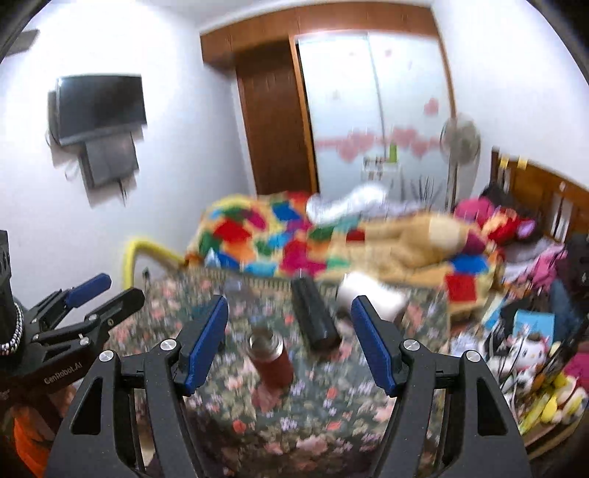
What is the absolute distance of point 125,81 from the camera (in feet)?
3.06

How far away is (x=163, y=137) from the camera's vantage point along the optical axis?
150.0cm

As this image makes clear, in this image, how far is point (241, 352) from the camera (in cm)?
42.1

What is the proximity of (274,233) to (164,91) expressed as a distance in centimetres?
160.1

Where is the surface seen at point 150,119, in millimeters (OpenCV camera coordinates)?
(-1050, -947, 1323)

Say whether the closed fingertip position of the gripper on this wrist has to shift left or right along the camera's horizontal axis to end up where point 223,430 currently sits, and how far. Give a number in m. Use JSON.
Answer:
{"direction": "left", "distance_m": 0.109}

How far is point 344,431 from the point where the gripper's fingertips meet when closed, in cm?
28.9

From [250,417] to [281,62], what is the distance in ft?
10.37

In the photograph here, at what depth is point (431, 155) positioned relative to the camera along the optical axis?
1.77 meters

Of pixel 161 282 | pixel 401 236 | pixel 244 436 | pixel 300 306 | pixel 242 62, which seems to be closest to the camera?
pixel 244 436

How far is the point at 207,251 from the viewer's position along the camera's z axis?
3.069 feet

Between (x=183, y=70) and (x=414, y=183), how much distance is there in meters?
2.53

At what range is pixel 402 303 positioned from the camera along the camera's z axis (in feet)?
1.20

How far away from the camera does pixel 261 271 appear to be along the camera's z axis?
0.80 m

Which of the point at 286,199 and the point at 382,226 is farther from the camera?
the point at 286,199

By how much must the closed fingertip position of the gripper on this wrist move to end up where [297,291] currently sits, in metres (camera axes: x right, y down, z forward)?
(0.021, 0.069, 0.362)

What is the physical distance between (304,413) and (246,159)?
3.04 meters

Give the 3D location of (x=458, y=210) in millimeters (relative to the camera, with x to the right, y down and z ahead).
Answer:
(1074, -207, 1120)

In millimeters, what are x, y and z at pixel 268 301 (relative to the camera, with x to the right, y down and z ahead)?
(-46, 144, 547)

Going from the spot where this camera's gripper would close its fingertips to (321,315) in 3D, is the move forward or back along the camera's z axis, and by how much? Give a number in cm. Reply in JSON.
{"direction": "forward", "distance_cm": 27.9}

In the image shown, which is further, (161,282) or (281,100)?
(281,100)

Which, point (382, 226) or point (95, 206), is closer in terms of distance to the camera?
point (382, 226)

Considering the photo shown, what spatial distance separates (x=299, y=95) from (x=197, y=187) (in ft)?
4.33

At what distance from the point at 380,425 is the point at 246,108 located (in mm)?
3172

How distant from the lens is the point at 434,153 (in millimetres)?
1751

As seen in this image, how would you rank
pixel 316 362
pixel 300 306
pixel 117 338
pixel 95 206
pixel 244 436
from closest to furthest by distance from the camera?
pixel 244 436 < pixel 316 362 < pixel 300 306 < pixel 117 338 < pixel 95 206

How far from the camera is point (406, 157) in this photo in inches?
73.64
